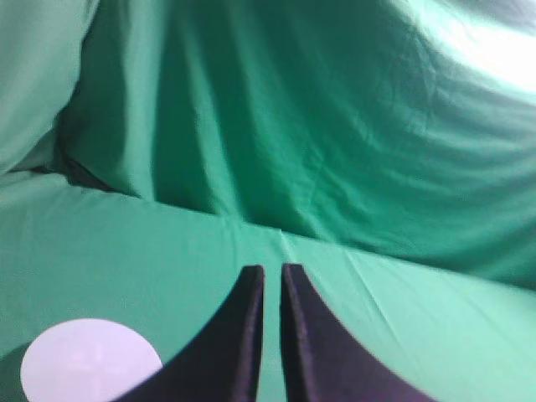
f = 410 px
Tell me how the hand must move, in its own frame, to be at the round white plate at [82, 360]. (in mm) A rough figure will do. Don't use digits.
Answer: One hundred sixty-five millimetres to the left; one hundred ninety-eight millimetres down; one hundred eighty-one millimetres forward.
